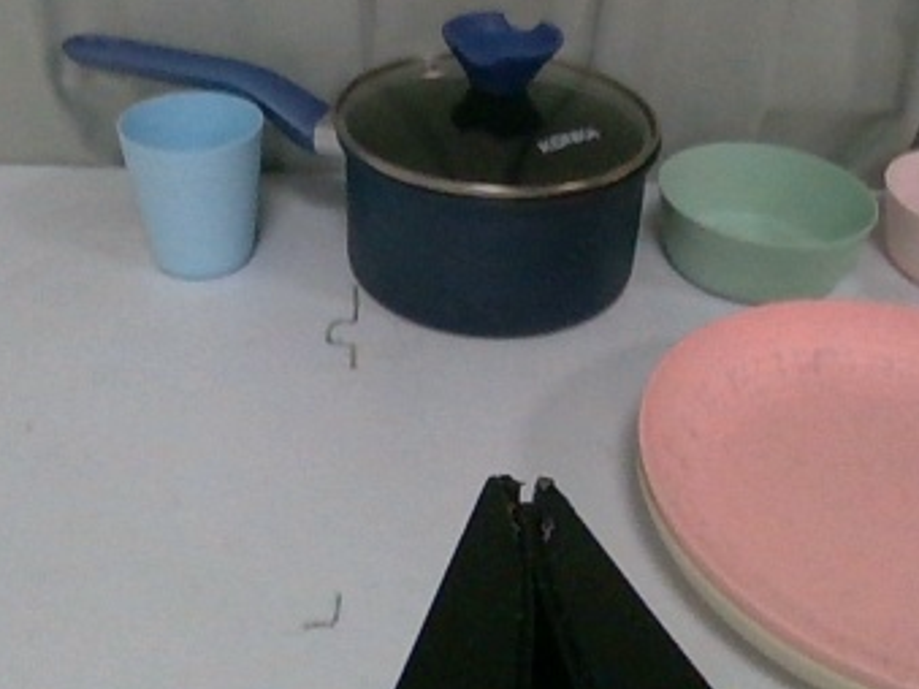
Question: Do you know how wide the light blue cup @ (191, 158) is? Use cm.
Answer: 6.3 cm.

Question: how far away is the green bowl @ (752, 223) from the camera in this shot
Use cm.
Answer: 64.7 cm.

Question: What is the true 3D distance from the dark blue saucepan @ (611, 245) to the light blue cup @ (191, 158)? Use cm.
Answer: 21.7 cm.

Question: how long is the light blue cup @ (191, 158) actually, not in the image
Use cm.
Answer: 10.3 cm.

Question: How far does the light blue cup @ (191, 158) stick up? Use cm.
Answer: 8.3 cm.

